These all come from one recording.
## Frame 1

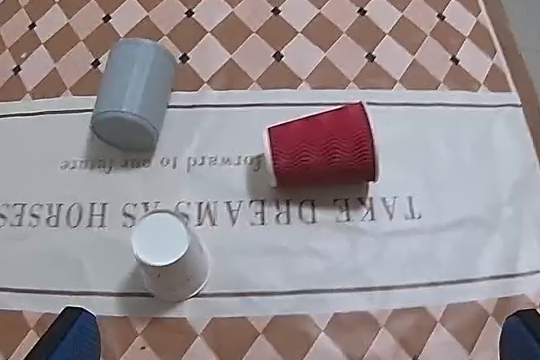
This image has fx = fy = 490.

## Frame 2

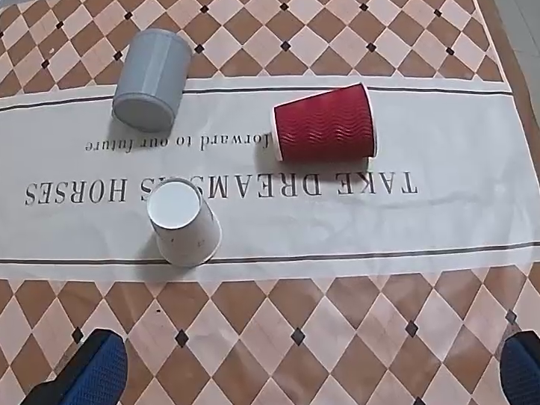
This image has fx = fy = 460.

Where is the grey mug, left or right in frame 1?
left

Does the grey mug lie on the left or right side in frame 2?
left

